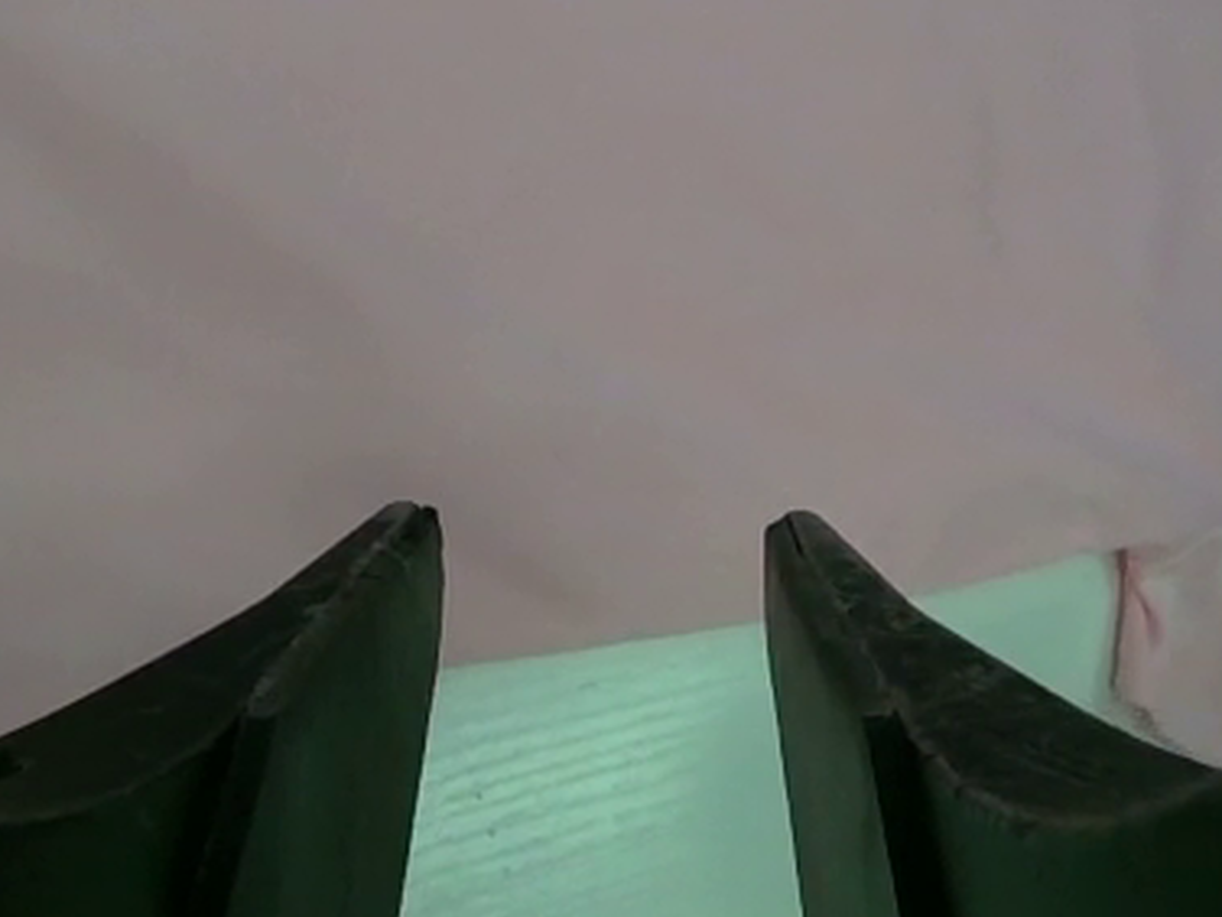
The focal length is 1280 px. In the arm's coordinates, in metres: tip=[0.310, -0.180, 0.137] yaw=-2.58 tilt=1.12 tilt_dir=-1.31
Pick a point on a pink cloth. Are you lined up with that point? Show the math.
Pink cloth: at (866, 115)
Spot straight below the gripper: (309, 554)
Offset right in the picture ≈ 0.145 m
Offset up in the picture ≈ 0.116 m
Picture right, in the arm's axes = (cos(yaw), sin(yaw)) = (cos(-2.58), sin(-2.58)) = (-0.846, -0.533)
Picture up, in the arm's axes = (-sin(yaw), cos(yaw)) = (0.533, -0.846)
Move = offset right · picture right + offset up · picture up = 0.145 · (-0.846, -0.533) + 0.116 · (0.533, -0.846) = (-0.061, -0.175) m
Target = tip + move = (0.310, -0.180) + (-0.061, -0.175) = (0.249, -0.355) m
Distance to move = √((-0.061)² + (-0.175)²) = 0.185 m
Lined up (within 0.02 m)? 0.185 ≥ 0.02, so no
